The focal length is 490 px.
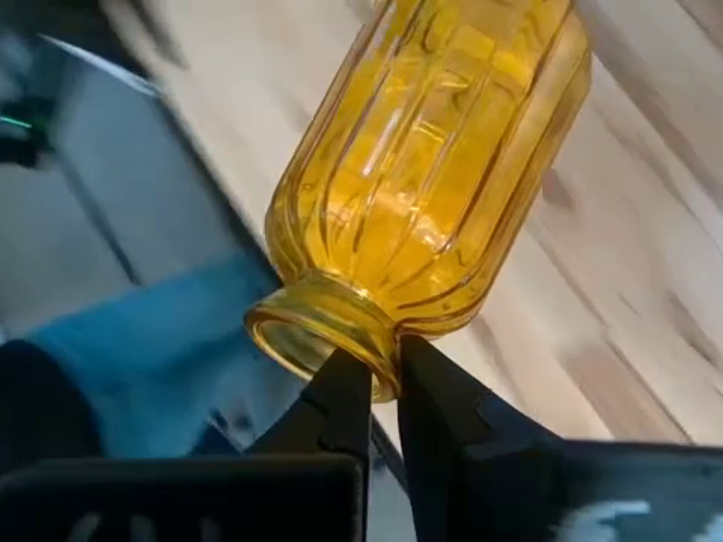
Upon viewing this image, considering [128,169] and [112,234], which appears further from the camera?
[112,234]

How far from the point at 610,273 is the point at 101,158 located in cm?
218.9

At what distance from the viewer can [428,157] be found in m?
0.109

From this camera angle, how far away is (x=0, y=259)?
9.426 feet

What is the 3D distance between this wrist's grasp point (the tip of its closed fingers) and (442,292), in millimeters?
19

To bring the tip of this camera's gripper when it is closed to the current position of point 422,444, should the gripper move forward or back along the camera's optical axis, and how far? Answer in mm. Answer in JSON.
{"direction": "back", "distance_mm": 34}

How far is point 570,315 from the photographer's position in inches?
13.89

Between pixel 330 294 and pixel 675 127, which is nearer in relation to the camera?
pixel 330 294

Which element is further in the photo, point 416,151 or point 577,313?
point 577,313

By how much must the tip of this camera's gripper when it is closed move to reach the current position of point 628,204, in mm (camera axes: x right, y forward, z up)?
(163, 207, 61)

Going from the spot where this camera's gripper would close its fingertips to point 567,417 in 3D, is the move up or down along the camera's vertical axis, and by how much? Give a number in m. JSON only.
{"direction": "down", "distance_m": 0.091}

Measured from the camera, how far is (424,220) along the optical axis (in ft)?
0.349

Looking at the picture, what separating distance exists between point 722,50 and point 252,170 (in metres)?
0.362

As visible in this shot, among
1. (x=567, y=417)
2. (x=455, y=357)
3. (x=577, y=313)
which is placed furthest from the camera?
(x=455, y=357)

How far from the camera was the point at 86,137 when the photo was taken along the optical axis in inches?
81.21

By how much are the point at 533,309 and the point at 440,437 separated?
0.320m

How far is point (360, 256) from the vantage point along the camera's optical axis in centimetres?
10.5

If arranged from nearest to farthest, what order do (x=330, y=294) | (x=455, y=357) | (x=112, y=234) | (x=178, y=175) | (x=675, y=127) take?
(x=330, y=294) → (x=675, y=127) → (x=455, y=357) → (x=178, y=175) → (x=112, y=234)

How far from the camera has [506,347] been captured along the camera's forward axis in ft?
1.260

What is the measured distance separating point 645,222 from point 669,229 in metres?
0.014

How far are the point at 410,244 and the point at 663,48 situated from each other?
0.889ft

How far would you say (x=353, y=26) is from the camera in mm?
380

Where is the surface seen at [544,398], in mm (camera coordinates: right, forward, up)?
(138, 379, -97)

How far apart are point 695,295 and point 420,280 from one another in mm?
280

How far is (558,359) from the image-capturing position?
365mm

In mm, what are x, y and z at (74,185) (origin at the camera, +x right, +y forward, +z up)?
(-1341, 2210, 399)

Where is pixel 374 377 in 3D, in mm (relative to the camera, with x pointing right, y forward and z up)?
(2, 91, -20)
